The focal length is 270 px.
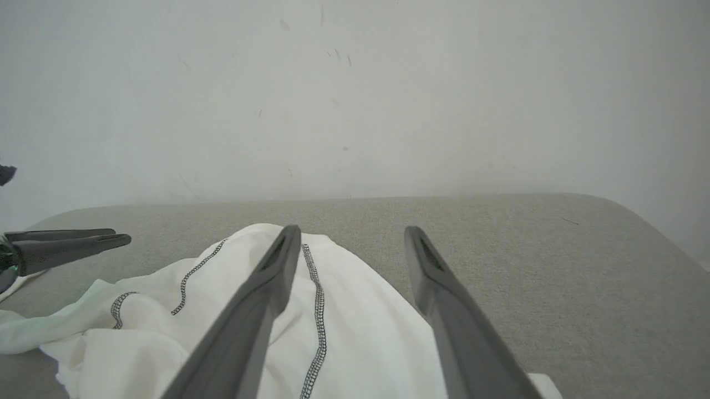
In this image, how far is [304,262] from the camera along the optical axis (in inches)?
12.23

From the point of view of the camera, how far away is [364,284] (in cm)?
27.0

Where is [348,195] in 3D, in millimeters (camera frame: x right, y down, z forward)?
(-9, -7, 594)

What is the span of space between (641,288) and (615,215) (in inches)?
5.99

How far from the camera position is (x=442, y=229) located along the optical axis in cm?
35.5

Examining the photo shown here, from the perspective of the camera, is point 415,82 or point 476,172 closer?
point 415,82

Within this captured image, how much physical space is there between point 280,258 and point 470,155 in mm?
497

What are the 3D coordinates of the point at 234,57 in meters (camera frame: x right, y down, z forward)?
(-0.200, -0.241, 0.462)

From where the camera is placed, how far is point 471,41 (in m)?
0.41

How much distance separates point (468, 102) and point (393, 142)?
0.14 metres

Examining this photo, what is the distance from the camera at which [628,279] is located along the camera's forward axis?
26.3cm

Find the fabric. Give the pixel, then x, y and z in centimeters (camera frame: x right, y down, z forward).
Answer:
(344, 333), at (-0.7, 11.5, 23.4)

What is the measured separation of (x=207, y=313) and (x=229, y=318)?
230mm

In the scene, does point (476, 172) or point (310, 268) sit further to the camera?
point (476, 172)

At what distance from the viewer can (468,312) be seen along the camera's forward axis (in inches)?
2.82

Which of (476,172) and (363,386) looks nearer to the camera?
(363,386)

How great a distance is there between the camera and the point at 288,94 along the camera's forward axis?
0.49 metres

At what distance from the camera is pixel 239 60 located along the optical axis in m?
0.46
